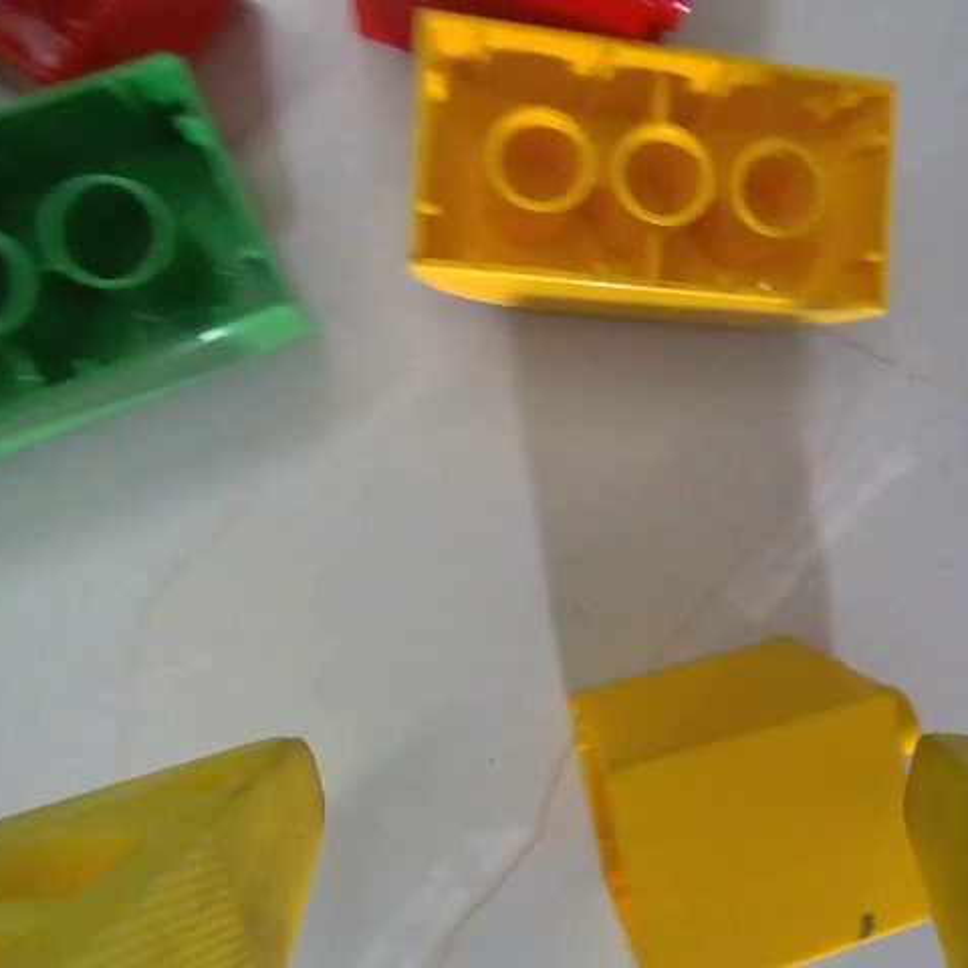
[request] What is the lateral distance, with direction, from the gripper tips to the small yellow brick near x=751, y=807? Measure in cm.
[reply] right by 1.7 centimeters
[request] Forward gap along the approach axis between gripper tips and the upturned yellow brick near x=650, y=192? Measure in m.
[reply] 0.044 meters
